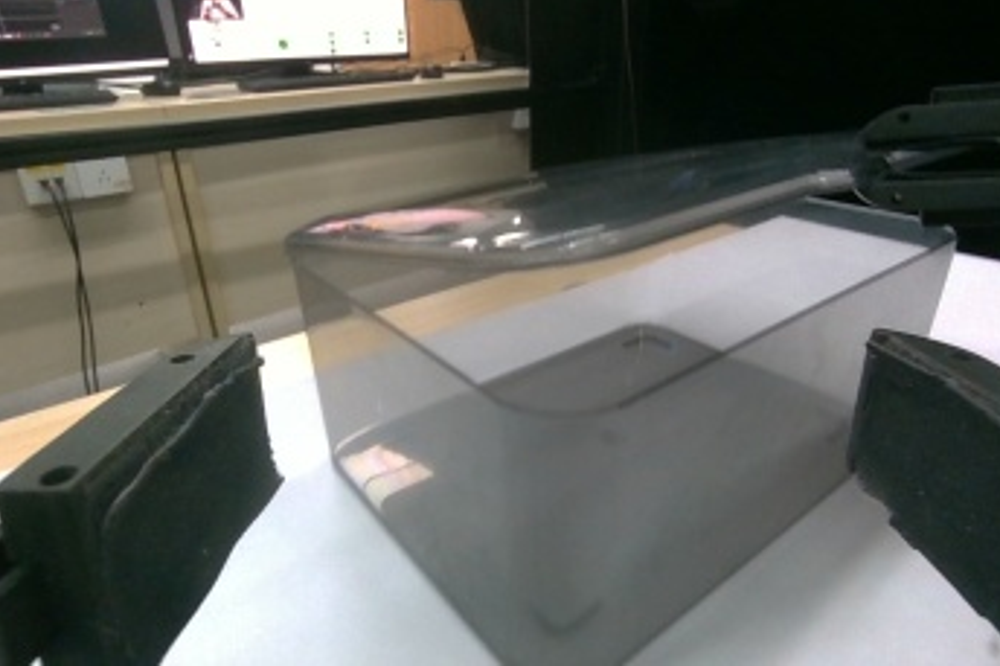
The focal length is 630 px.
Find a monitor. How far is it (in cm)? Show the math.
Position in the image: (260, 18)
Edges: (176, 23), (405, 6)
Span in pixels = sqrt((405 - 176)**2 + (23 - 6)**2) = 230 px
True span ~ 58.6 cm
Distance = focal length * true span / span in pixels = 630 * 58.6 / 230 = 160.5 cm
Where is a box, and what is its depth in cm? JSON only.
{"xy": [591, 327], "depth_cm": 39.8}
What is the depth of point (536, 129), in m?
1.400
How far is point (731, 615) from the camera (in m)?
0.207
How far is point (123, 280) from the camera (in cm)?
125.9
